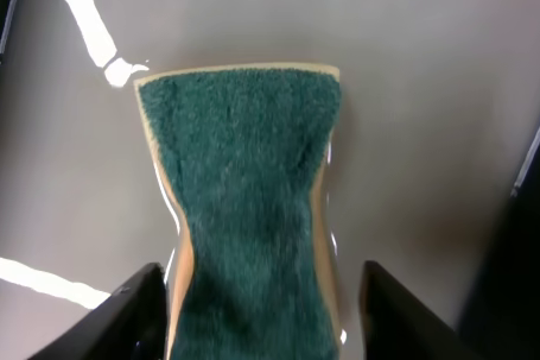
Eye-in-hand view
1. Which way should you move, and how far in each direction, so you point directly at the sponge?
Go 6 mm to the left and 35 mm up.
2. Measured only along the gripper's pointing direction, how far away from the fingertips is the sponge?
Approximately 21 mm.
